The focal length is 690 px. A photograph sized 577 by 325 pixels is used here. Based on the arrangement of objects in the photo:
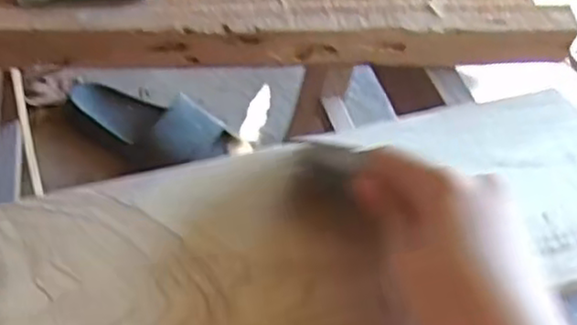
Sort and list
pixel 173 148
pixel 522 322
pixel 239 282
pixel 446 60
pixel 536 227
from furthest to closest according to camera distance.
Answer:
pixel 173 148 → pixel 446 60 → pixel 536 227 → pixel 239 282 → pixel 522 322

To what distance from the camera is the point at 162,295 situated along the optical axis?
12.95 inches

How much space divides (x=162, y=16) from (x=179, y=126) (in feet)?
1.564

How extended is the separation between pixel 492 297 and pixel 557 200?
13.0 cm

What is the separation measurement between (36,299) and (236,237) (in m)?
0.105

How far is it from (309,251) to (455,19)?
0.697 feet

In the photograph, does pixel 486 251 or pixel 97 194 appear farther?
pixel 97 194

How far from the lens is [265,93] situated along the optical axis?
1.074 m

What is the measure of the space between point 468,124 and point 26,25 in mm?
279

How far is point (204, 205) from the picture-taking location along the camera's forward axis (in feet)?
1.193

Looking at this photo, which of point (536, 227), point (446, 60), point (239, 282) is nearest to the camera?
point (239, 282)

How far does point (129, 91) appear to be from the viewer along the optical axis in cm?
102.6

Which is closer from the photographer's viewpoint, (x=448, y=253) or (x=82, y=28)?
(x=448, y=253)

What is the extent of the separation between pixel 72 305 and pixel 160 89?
75.5 cm

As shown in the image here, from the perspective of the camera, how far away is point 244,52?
450mm

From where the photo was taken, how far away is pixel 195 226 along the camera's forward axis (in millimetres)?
357

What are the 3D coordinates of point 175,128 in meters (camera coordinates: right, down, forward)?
(-0.149, -0.044, 0.895)

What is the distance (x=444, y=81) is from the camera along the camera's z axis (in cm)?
48.9

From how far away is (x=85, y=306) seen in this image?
317 millimetres

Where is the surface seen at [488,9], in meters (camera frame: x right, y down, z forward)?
(0.135, -0.104, 0.493)

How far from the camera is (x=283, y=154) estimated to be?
378mm

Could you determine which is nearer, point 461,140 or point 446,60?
point 461,140

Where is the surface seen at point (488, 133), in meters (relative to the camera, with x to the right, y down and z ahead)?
(0.123, -0.018, 0.447)
